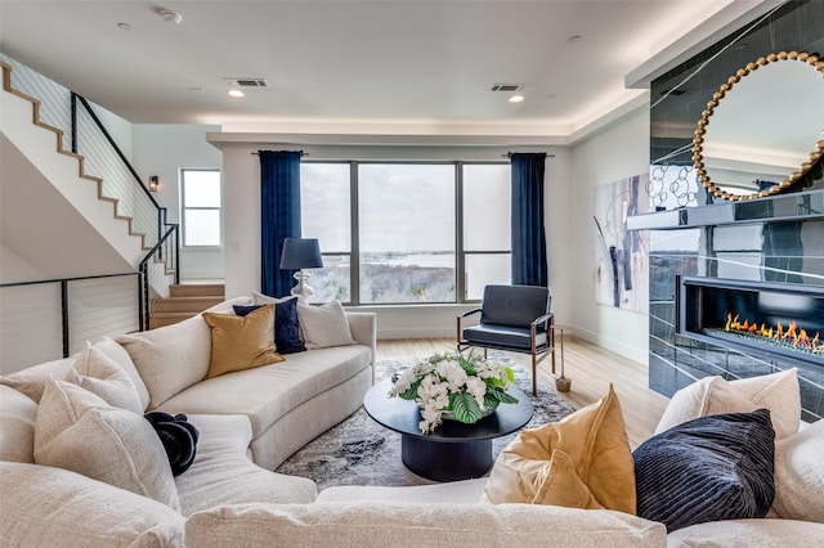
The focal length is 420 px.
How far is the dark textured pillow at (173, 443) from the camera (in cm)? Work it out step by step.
Endpoints: (151, 411), (182, 474)
Real size ~ 25.9 cm
Apparent size = sqrt((182 - 151)**2 + (474 - 411)**2) = 70 px
Depth = focal length * real size / apparent size = 420 * 25.9 / 70 = 155.4 cm
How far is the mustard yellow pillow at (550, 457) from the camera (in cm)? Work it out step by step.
Endpoints: (486, 482), (635, 481)
Real size ~ 32.9 cm
Apparent size = sqrt((635 - 486)**2 + (482 - 481)**2) = 149 px
Depth = focal length * real size / apparent size = 420 * 32.9 / 149 = 92.7 cm
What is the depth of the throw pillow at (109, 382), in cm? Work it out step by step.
Endpoints: (69, 370), (144, 412)
Real size ~ 33.3 cm
Apparent size = sqrt((144 - 69)**2 + (412 - 370)**2) = 86 px
Depth = focal length * real size / apparent size = 420 * 33.3 / 86 = 162.6 cm
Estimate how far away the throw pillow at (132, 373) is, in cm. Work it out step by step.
Endpoints: (103, 337), (150, 401)
Real size ~ 39.3 cm
Apparent size = sqrt((150 - 103)**2 + (401 - 337)**2) = 79 px
Depth = focal length * real size / apparent size = 420 * 39.3 / 79 = 208.9 cm
